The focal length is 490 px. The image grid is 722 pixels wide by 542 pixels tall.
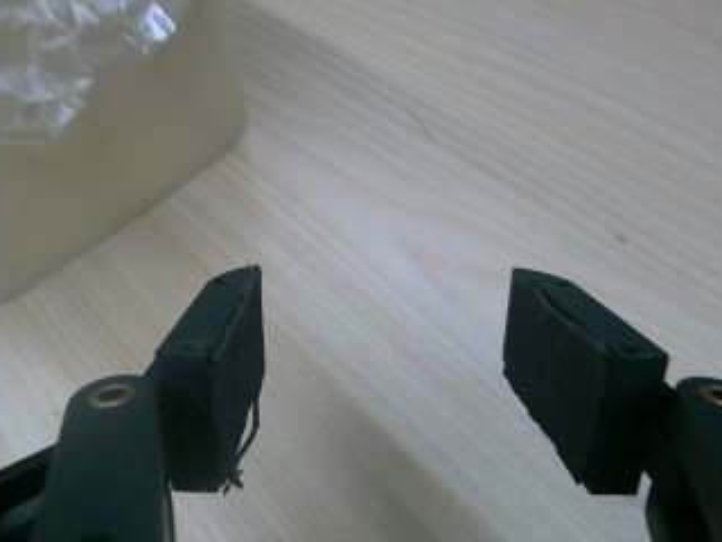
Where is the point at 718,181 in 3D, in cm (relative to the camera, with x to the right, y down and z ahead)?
(14.0, -3.5, 19.6)

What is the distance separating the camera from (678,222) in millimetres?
185

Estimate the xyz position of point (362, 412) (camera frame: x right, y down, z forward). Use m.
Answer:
(0.000, 0.042, 0.145)

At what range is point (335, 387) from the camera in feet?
0.490

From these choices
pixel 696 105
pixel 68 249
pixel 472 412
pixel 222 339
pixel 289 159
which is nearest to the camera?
pixel 222 339

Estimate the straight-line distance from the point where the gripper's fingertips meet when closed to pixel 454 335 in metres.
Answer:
0.055

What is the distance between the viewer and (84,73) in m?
0.115

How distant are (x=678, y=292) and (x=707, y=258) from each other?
0.066ft

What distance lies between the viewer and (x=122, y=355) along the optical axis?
15.4 cm

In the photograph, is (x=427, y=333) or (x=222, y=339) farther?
(x=427, y=333)

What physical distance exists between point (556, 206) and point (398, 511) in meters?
0.123

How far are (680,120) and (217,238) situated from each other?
0.200 m

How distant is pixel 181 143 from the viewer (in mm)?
178

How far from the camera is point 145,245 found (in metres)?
0.177

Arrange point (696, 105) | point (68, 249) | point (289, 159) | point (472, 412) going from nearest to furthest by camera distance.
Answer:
point (472, 412) < point (68, 249) < point (289, 159) < point (696, 105)

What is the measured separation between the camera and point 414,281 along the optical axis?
6.69 inches

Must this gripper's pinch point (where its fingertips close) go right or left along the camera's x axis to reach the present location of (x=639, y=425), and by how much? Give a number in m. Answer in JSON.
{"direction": "right", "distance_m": 0.035}

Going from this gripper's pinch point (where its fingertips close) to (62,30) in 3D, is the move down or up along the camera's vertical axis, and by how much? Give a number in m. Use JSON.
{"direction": "up", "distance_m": 0.063}

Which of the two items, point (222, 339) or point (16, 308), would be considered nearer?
point (222, 339)

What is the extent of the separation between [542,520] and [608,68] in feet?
0.666

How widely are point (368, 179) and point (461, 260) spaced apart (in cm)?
5.0

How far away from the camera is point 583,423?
0.074m

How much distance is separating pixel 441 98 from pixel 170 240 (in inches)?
5.22

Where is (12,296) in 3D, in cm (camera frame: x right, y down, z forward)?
(-12.0, 0.9, 16.3)

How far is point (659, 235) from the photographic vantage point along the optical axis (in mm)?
182

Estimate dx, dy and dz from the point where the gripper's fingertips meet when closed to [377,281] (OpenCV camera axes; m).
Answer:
(0.001, -0.003, 0.057)

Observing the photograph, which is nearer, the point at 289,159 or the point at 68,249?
the point at 68,249
